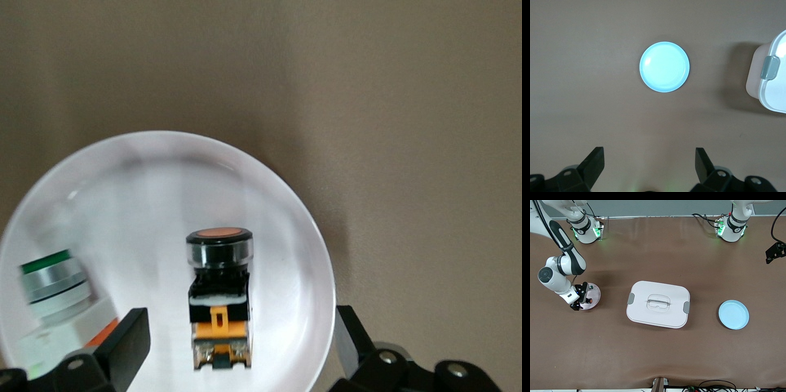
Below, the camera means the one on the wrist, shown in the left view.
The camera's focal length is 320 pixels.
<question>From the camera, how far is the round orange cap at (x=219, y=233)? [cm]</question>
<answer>16.6 centimeters from the camera.</answer>
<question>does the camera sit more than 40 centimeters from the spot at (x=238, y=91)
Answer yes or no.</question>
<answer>no</answer>
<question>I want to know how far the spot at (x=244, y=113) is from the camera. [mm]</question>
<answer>About 183 millimeters from the camera.</answer>
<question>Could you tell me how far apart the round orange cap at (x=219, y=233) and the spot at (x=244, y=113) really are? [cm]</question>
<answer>Around 7.0 centimeters.</answer>
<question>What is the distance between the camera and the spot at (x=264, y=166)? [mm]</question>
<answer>It's about 168 millimeters away.</answer>
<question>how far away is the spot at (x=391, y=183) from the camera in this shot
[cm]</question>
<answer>The spot at (x=391, y=183) sits about 18.6 centimeters away.</answer>
